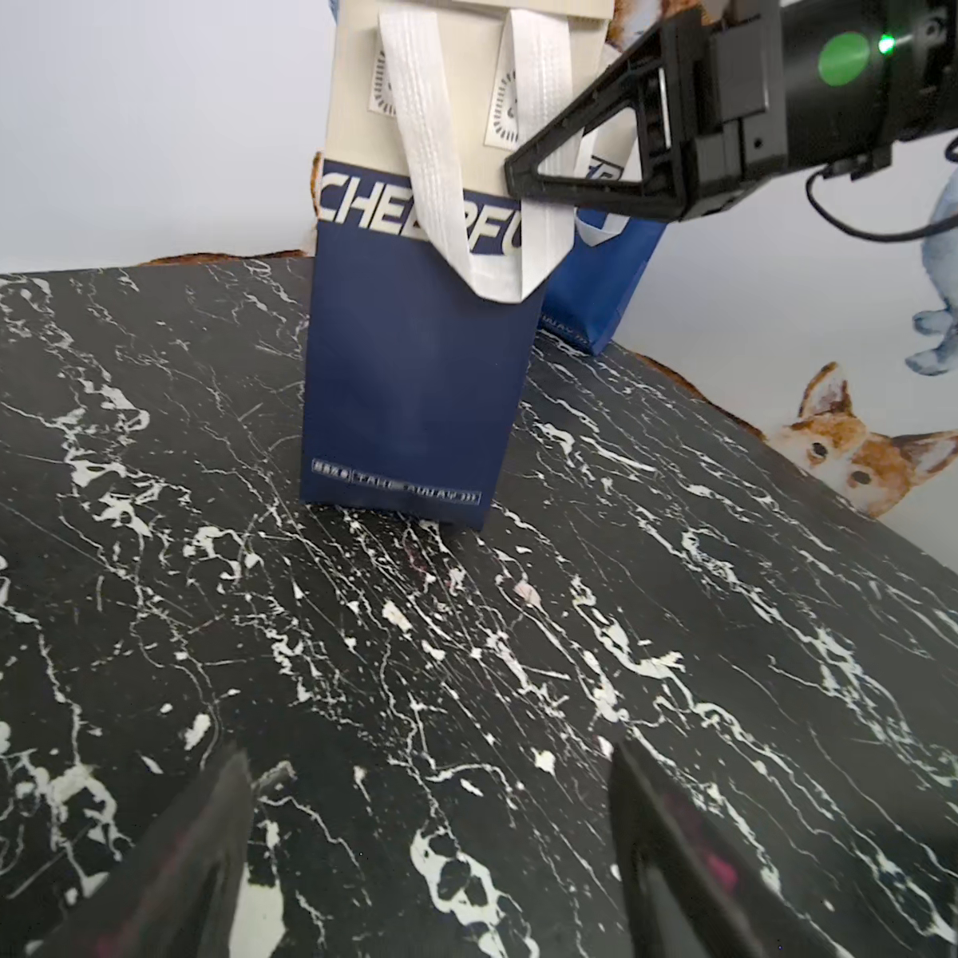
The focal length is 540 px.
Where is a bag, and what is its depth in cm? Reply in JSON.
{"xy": [438, 257], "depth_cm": 26.1}
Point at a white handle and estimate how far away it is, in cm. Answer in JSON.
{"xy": [502, 277], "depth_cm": 26.1}
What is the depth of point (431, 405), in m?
0.304
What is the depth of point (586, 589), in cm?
36.3
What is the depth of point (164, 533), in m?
0.299
